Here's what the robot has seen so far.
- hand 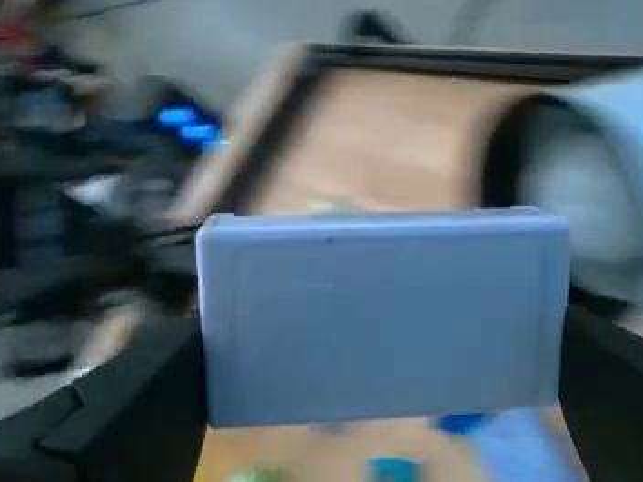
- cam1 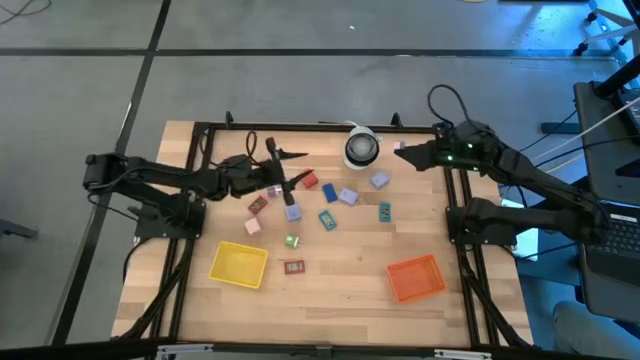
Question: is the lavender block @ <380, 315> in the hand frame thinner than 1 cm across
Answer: no

